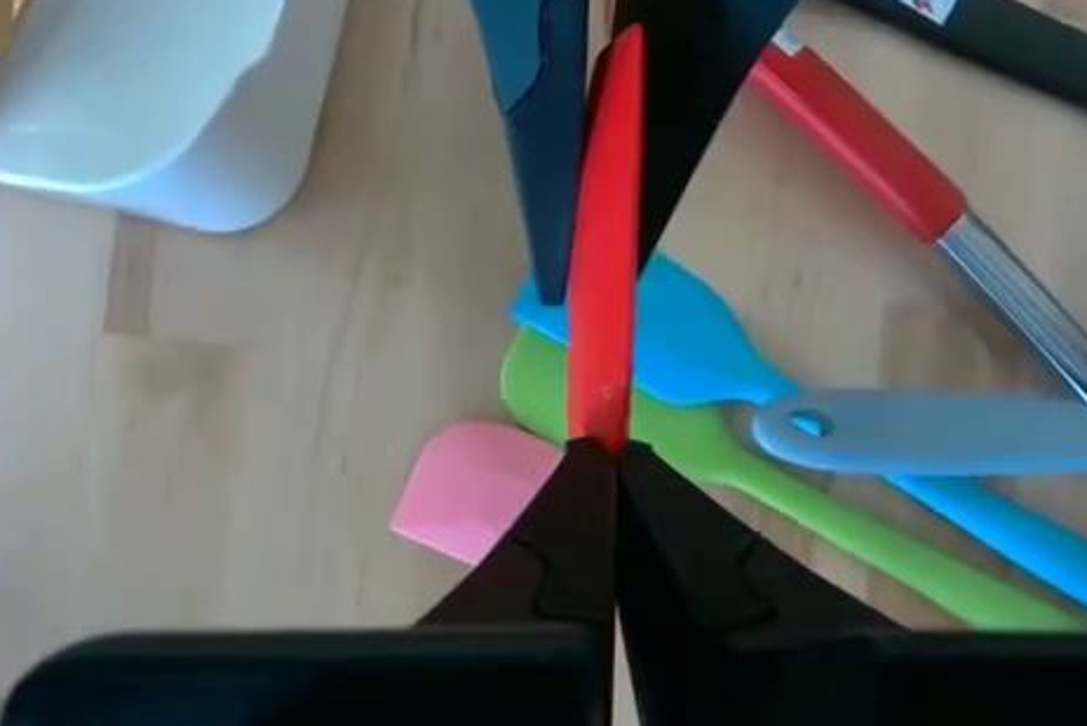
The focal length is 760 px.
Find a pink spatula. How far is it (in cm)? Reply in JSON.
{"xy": [484, 464], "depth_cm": 20.6}
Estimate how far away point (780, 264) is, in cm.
22.0
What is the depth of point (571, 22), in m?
0.096
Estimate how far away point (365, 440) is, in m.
0.208
